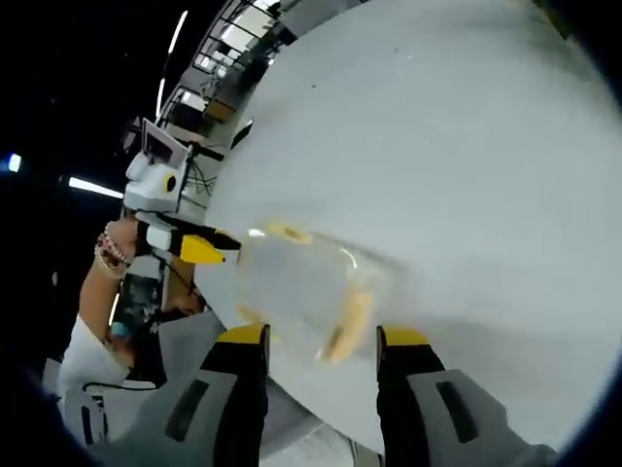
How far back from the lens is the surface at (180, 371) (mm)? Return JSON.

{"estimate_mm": 288}

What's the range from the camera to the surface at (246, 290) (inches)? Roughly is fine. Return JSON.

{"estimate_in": 15}

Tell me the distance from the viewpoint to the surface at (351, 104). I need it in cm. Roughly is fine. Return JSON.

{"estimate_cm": 28}

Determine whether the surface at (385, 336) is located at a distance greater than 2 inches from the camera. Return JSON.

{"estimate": true}

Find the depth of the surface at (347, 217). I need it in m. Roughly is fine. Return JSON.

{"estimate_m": 0.24}

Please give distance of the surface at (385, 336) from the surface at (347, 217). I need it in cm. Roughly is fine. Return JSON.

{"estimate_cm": 17}

